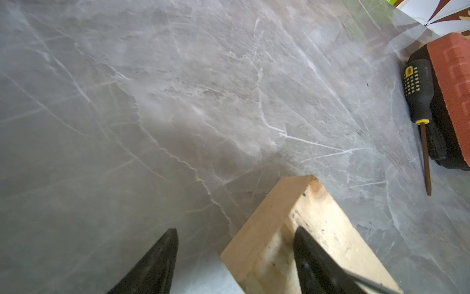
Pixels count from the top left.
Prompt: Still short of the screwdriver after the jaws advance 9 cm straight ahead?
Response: yes

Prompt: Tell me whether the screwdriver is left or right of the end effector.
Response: right

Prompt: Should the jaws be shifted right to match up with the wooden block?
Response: yes

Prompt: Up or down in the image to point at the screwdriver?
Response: up

